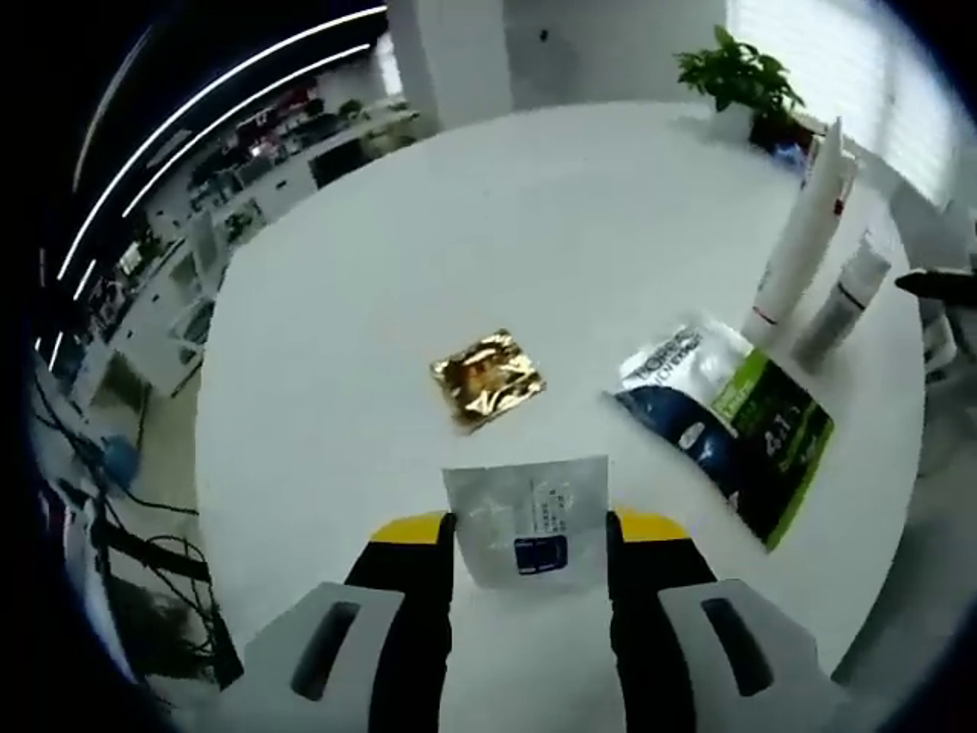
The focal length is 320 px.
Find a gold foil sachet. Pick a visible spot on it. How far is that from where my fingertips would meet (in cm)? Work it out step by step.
Where the fingertips would meet: at (513, 501), depth ≈ 12.4 cm
Gold foil sachet: at (487, 377), depth ≈ 22.3 cm
Ahead = object depth - fingertip depth = 22.3 - 12.4 = 9.9 cm
Right of the fingertips ≈ -1.9 cm
Down from the fingertips ≈ -5.0 cm
Distance = √(ahead² + right² + down²) = √(9.9² + (-1.9)² + (-5.0)²) = 11.3 cm
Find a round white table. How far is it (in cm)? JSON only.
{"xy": [458, 245], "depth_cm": 32.5}
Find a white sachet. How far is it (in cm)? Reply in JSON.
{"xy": [530, 519], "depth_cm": 12.3}
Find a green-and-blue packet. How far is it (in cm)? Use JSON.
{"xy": [730, 420], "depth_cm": 17.6}
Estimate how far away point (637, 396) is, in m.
0.197
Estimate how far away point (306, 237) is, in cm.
44.5
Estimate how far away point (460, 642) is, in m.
0.130
